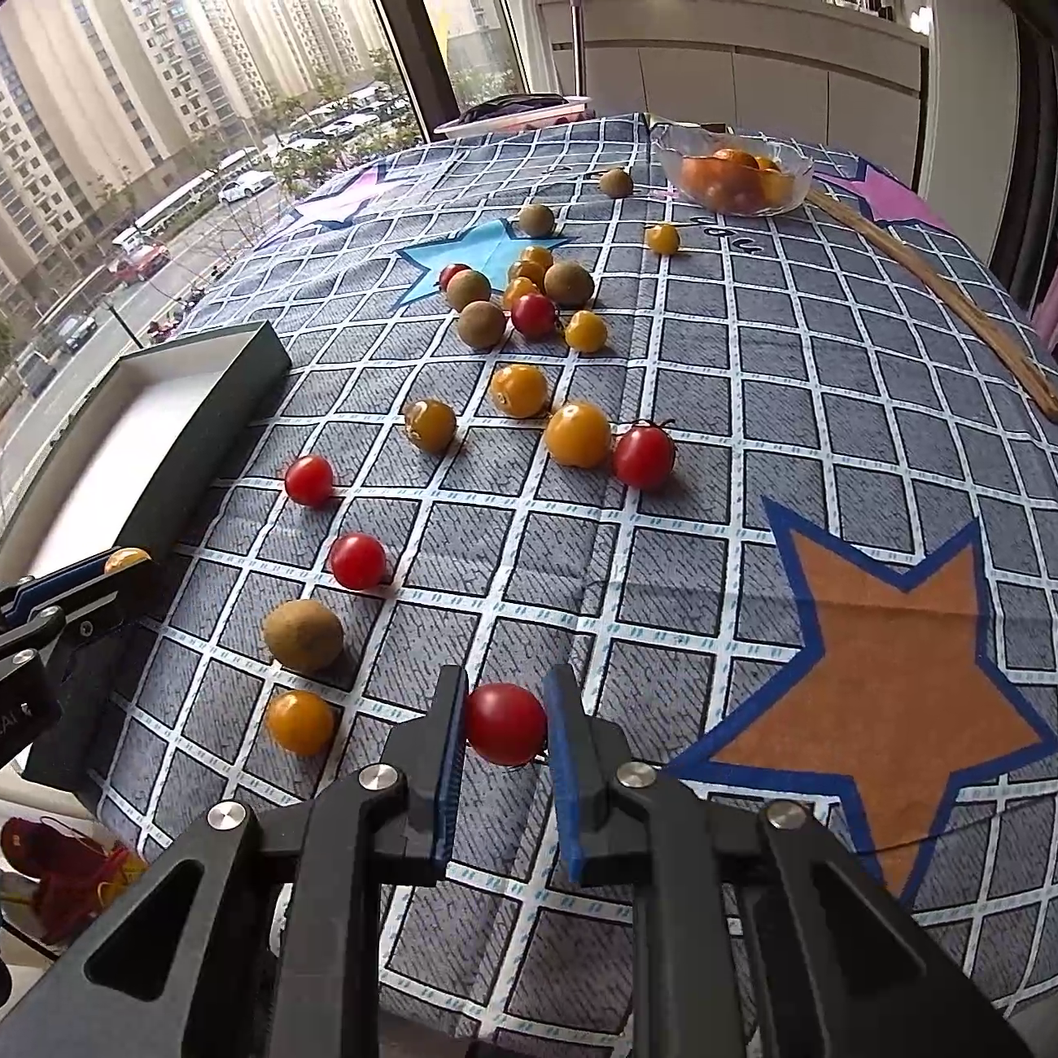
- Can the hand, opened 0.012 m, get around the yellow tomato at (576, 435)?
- no
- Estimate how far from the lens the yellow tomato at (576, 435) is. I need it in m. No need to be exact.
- About 0.18 m from the camera.
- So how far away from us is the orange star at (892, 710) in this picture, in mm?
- 118 mm.
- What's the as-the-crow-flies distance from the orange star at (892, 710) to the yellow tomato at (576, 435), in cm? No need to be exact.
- My estimate is 15 cm.
